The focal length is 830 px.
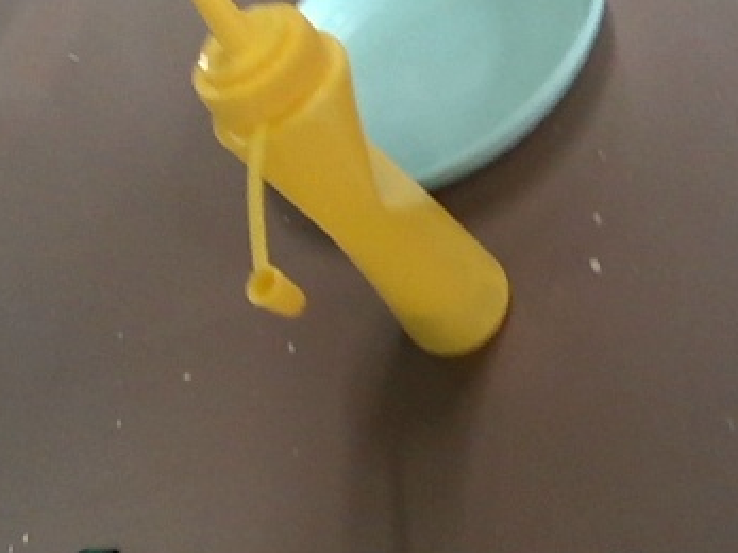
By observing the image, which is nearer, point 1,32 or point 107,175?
point 107,175

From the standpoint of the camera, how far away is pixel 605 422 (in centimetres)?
28.0

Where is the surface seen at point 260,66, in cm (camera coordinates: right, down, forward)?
(-2.9, -5.8, 22.8)

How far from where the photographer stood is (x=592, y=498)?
0.883ft

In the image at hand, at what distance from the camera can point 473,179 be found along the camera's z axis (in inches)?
14.67

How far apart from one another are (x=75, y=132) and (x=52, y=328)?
0.574 feet

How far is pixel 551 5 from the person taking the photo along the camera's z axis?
1.287 ft

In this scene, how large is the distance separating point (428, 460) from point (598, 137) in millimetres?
154

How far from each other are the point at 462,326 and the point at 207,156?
0.240 meters

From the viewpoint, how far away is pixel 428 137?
0.393 m

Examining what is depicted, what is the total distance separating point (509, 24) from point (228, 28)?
0.716 feet

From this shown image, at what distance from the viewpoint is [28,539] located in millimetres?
400

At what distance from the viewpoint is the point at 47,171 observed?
1.920 ft

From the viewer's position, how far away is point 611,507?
0.868ft

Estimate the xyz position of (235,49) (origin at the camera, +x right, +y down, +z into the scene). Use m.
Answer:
(-0.036, -0.062, 0.229)

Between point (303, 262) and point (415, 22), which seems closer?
point (303, 262)

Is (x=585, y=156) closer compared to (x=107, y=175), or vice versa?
(x=585, y=156)
